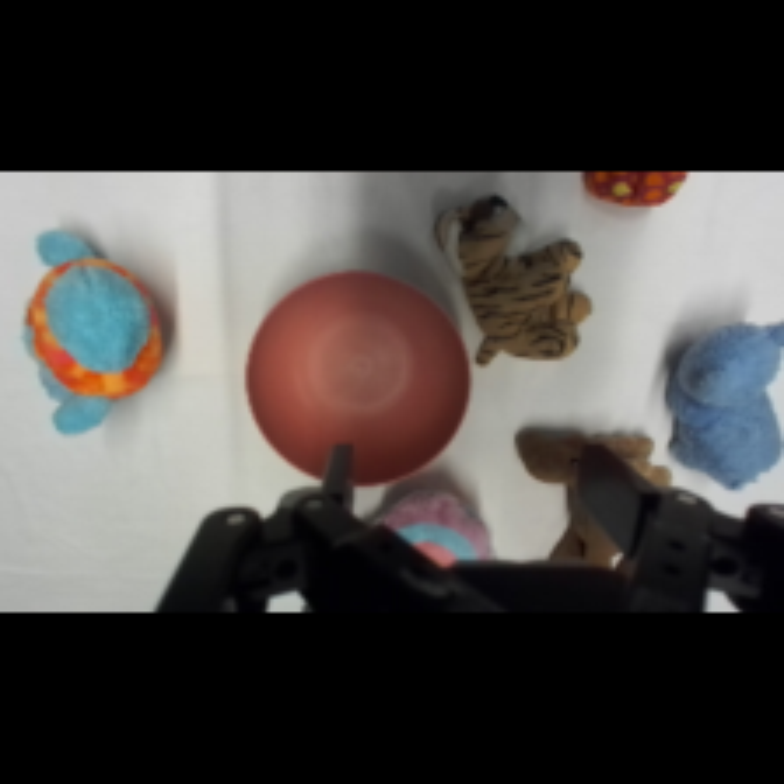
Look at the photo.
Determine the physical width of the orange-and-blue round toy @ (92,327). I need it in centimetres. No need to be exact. 9 cm
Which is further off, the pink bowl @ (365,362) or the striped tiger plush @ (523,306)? the pink bowl
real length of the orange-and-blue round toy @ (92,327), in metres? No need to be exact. 0.13 m
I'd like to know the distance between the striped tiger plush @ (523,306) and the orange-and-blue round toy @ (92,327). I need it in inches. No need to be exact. 12 in
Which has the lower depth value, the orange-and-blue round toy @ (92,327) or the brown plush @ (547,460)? the orange-and-blue round toy
